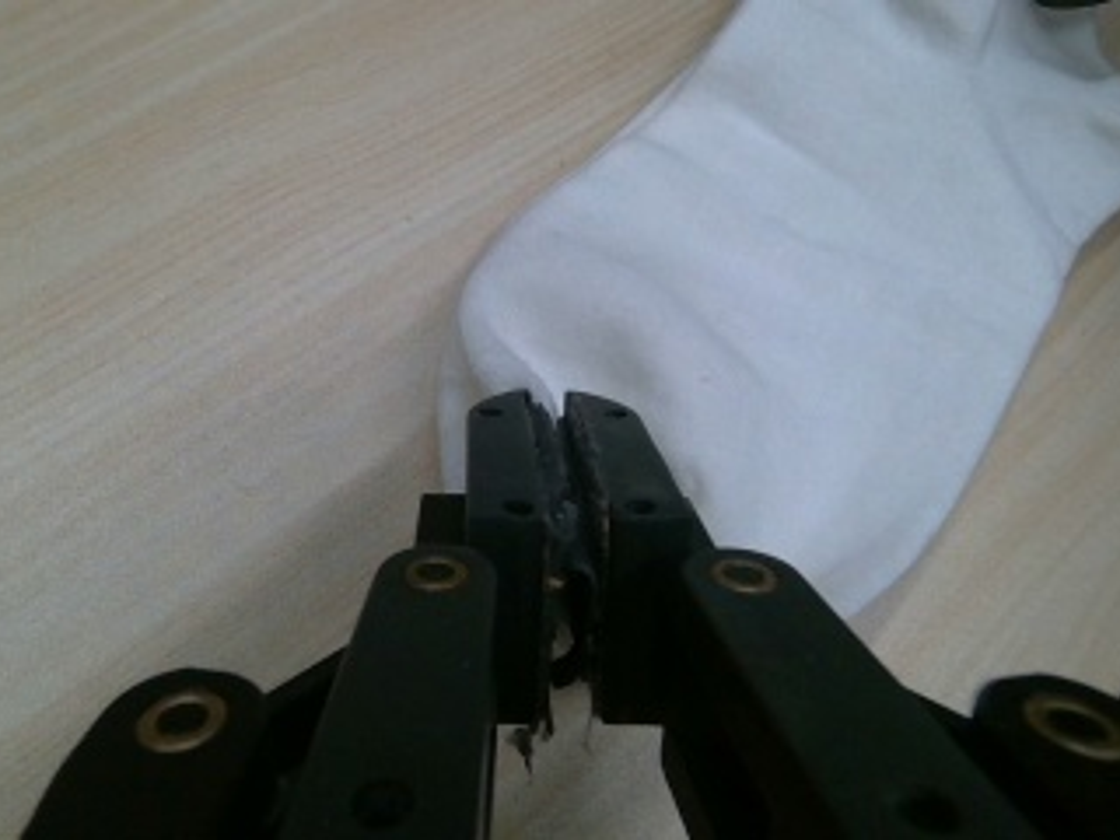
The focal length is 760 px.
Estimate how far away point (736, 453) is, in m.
0.108
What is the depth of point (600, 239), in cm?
12.7
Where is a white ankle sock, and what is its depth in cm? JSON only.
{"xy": [785, 274], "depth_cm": 13.4}
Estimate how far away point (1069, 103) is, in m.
0.172
